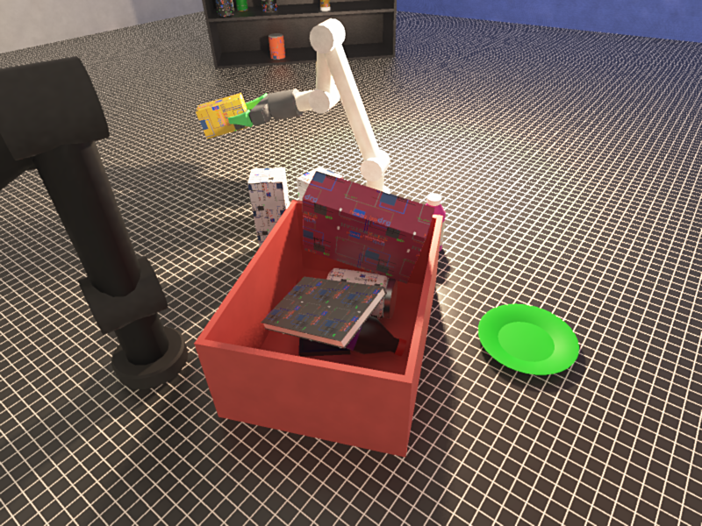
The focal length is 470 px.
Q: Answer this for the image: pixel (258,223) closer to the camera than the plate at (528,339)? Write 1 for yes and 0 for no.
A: 0
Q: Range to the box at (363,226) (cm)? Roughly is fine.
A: 77
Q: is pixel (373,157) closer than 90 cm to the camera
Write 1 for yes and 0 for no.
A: 0
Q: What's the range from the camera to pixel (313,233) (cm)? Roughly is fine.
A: 84
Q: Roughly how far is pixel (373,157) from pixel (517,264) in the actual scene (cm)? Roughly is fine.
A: 43
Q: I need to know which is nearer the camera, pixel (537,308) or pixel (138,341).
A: pixel (138,341)
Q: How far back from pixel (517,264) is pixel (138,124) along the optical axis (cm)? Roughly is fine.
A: 73
